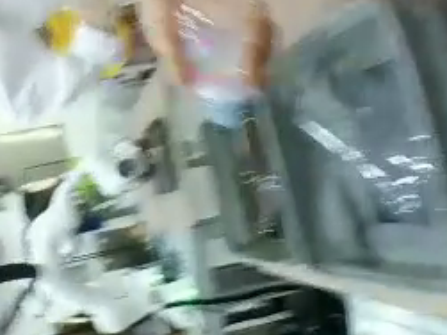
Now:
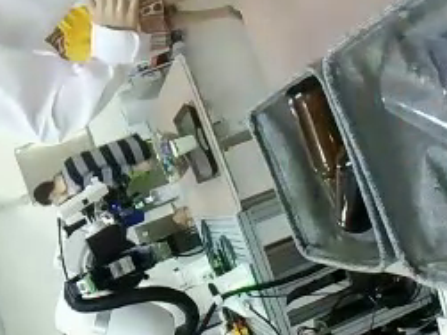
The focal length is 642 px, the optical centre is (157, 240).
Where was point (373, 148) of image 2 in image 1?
[293, 162]
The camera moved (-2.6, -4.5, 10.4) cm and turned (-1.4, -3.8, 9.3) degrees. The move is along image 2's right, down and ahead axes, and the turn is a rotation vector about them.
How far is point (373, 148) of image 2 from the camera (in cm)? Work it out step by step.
Match in image 1: (293, 162)
Lens distortion: too large to triangulate
Depth by eye ≈ 55.6 cm
